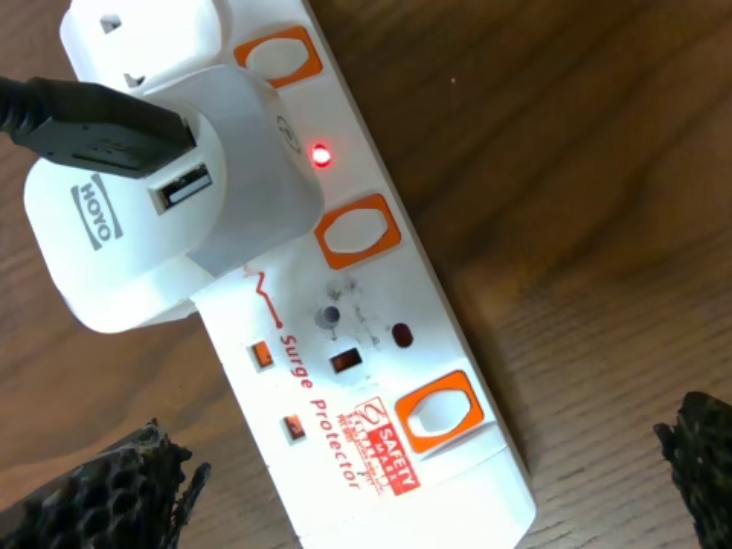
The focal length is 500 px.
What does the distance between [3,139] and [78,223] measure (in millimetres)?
110

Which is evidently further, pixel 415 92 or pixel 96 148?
pixel 415 92

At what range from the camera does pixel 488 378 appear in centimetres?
15.1

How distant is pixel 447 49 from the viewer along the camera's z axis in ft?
0.497

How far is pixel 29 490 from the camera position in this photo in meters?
0.195

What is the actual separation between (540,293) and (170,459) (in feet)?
0.350

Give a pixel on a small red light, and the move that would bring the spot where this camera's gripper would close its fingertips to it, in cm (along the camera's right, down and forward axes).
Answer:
[322, 153], offset (-2.0, -6.8, 4.5)

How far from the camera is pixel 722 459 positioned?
0.072m

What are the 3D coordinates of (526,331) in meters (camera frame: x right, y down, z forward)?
(0.049, 0.017, 0.148)

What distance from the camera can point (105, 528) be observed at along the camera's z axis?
0.080m

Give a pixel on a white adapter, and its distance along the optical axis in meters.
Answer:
(154, 200), 0.110 meters

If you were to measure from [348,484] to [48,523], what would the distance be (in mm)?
79

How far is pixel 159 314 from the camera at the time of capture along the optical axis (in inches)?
4.86

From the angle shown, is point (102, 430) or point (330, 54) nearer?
point (330, 54)

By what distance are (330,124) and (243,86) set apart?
0.114 feet

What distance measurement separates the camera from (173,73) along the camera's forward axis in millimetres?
142

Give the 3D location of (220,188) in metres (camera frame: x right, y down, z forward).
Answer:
(-0.030, -0.018, 0.106)

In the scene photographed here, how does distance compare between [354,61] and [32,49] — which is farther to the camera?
[32,49]

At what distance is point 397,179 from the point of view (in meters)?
0.157
